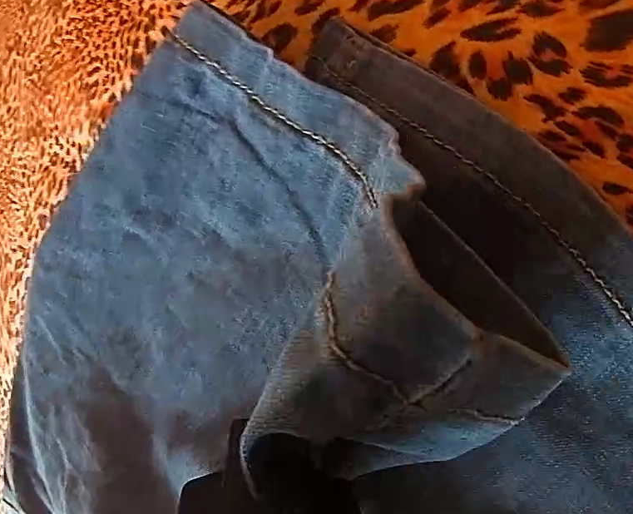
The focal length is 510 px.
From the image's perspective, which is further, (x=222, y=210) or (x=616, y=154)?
(x=222, y=210)

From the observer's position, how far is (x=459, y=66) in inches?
5.02

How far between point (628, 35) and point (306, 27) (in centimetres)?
10.9

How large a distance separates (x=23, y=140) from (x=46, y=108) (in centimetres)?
5.9

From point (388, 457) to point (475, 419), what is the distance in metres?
0.020

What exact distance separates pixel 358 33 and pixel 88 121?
21.7cm

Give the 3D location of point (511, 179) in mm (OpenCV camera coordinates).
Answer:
(44, -18, 109)

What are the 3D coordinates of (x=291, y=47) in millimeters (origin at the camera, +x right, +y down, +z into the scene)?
(-7, -75, 172)

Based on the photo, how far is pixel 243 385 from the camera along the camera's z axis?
0.159 meters

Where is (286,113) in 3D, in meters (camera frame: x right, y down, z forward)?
(-0.008, -0.042, 0.148)

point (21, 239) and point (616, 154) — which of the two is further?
point (21, 239)

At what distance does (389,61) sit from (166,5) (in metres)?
0.161

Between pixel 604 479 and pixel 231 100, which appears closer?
pixel 604 479

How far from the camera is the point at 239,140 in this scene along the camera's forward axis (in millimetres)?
163

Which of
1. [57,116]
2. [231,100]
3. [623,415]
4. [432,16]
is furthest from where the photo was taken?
[57,116]

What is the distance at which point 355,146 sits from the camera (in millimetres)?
131

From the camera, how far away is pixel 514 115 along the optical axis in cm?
11.7

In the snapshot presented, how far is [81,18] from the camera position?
1.038 feet

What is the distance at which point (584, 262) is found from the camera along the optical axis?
0.098 meters

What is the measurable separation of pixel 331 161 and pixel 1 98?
1.641ft

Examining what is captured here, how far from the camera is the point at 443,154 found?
121 mm

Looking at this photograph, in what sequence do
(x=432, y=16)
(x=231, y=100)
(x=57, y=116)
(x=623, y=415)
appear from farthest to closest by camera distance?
1. (x=57, y=116)
2. (x=231, y=100)
3. (x=432, y=16)
4. (x=623, y=415)

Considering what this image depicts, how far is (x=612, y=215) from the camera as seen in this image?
9.4 cm
